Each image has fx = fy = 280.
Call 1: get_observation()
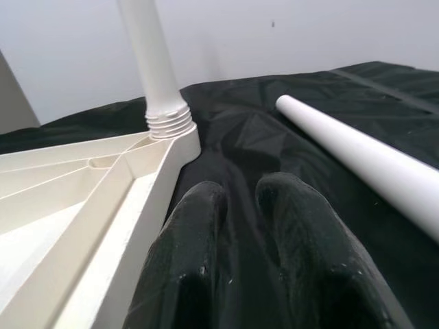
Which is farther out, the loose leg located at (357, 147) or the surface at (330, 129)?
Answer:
The surface at (330, 129).
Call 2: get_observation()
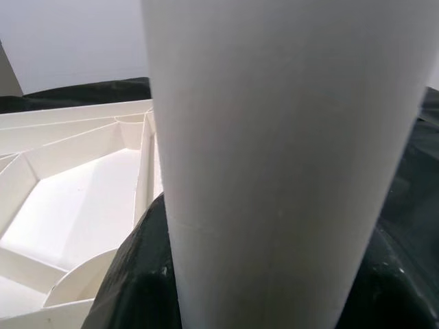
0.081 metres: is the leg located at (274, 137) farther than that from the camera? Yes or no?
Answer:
No.
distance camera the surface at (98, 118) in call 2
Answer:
0.291 metres.
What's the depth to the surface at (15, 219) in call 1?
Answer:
0.227 metres.
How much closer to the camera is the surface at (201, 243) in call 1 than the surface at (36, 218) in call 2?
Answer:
0.132 metres.
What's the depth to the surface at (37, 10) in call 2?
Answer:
0.432 metres.
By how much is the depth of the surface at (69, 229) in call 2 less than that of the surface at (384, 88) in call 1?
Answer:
0.194 metres.
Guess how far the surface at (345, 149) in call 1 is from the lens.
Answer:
0.210 metres.
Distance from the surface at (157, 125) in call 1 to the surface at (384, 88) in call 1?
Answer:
0.310 metres.
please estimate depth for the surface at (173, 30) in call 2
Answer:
0.045 metres.
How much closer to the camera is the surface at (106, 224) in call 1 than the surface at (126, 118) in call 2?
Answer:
0.074 metres.
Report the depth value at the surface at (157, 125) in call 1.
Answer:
0.265 metres.
